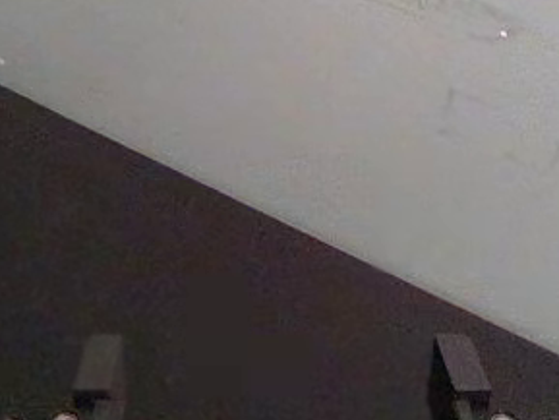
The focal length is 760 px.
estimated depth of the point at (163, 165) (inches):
17.6
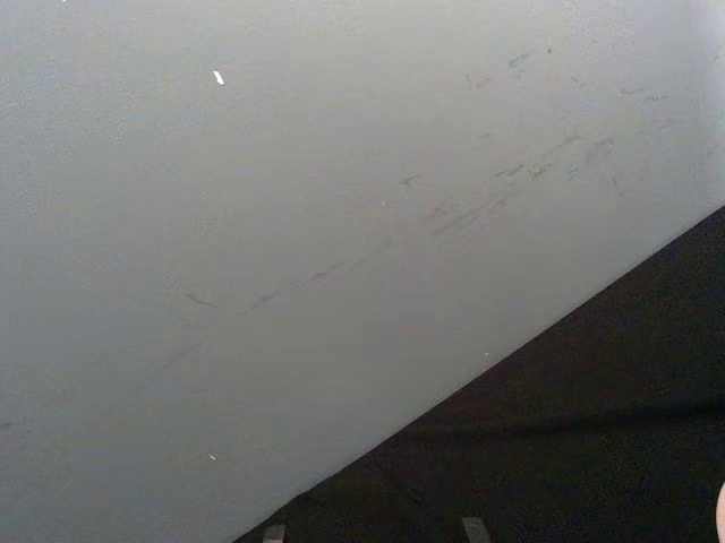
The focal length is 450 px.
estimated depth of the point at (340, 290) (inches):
16.4
